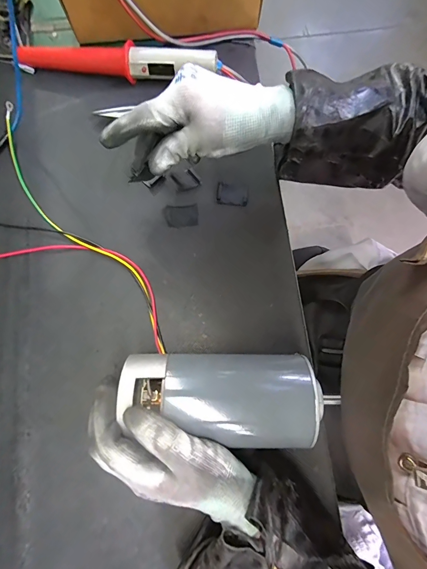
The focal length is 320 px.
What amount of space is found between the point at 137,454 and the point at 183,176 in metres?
0.29

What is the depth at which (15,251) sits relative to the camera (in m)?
0.36

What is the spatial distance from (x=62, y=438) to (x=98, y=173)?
0.30m

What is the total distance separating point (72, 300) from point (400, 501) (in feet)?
1.10

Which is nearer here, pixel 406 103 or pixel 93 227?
pixel 406 103

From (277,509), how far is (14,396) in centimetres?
27.6

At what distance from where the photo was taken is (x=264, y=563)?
0.25 metres

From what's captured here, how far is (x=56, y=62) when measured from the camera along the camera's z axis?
395mm

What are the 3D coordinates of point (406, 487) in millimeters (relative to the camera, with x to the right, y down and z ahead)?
(121, 127, 199)

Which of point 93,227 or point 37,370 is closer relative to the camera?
point 37,370

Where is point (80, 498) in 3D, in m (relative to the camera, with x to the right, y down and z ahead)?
(-0.132, 0.212, 0.315)

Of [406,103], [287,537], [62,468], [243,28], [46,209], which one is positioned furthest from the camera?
[243,28]

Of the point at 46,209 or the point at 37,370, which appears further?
the point at 46,209

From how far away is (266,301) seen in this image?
14.04 inches

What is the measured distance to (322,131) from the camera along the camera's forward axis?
287 mm

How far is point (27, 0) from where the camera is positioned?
0.44 m

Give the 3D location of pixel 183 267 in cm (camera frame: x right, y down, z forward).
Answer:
(-3.4, -2.0, 35.9)

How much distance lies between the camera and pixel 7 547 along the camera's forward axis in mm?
298

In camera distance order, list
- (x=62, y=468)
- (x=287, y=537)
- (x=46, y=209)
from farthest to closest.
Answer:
(x=46, y=209) > (x=62, y=468) > (x=287, y=537)

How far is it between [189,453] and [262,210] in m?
0.27

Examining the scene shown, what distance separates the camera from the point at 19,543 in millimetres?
300

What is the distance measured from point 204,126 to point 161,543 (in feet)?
1.28

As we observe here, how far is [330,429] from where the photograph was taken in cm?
33.2
